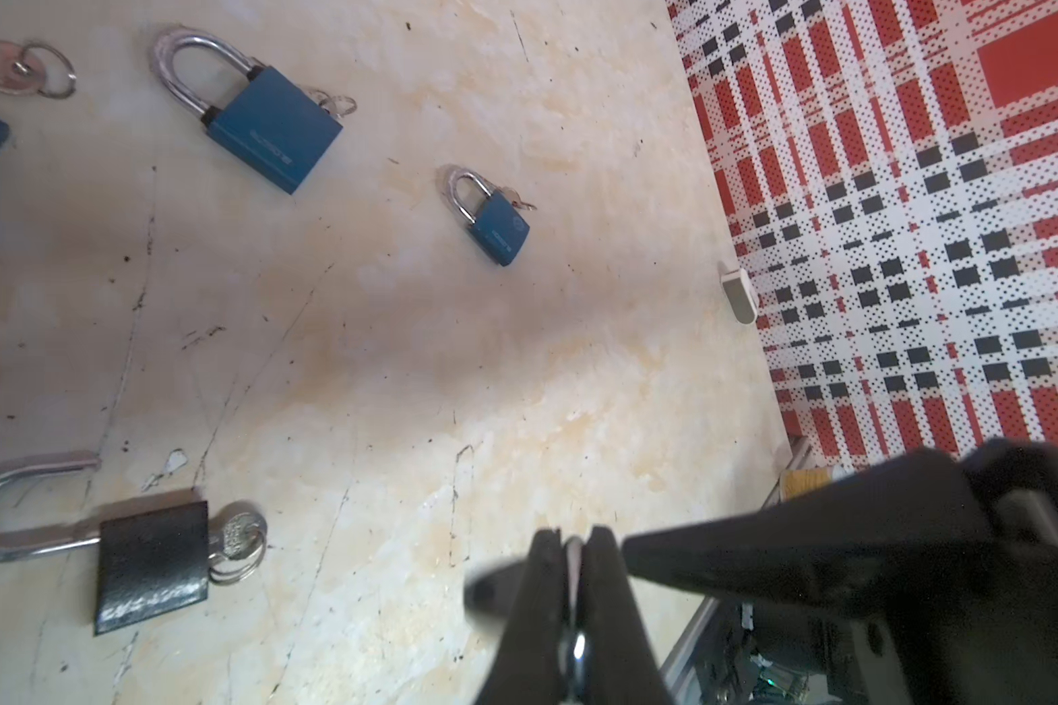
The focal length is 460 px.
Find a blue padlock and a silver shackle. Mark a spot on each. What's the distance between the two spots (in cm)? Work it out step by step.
Blue padlock: pixel (277, 129), depth ≈ 20.9 cm
Silver shackle: pixel (178, 36), depth ≈ 19.9 cm
Gap across the image ≈ 5.0 cm
Depth gap = 20.9 - 19.9 = 1.0 cm
Total distance = √(gap across the image² + depth gap²) = √(5.0² + 1.0²) = 5.1 cm
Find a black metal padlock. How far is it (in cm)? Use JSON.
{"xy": [160, 550], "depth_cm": 15.5}
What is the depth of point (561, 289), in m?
0.352
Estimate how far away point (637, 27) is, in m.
0.564
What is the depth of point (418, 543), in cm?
23.0
